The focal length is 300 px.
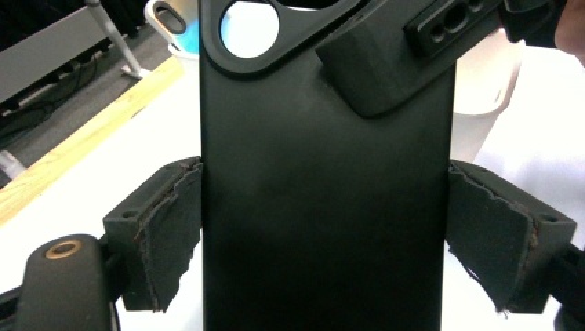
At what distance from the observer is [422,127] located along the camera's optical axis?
0.271ft

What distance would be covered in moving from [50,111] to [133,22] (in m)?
0.800

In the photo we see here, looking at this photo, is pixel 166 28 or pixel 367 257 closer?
pixel 367 257

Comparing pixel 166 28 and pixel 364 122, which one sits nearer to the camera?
pixel 364 122

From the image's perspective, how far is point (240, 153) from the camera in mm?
86

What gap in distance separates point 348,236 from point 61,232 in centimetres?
31.1

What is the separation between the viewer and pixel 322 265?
89mm

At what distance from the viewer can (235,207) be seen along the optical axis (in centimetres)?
8.8

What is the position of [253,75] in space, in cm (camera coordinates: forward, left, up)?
(8.6, 1.1, 2.6)

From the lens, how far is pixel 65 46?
1383mm

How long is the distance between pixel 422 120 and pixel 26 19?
1965 mm

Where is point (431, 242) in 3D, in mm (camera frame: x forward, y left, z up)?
(86, -40, -22)

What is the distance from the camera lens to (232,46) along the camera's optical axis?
9.0cm

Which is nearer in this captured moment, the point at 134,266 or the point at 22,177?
the point at 134,266

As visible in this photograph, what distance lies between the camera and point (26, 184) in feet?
1.192

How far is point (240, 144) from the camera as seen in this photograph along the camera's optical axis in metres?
0.086

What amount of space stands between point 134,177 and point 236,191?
0.271m

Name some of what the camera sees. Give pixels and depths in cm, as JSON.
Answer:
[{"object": "case", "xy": [324, 207], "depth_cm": 8.6}]
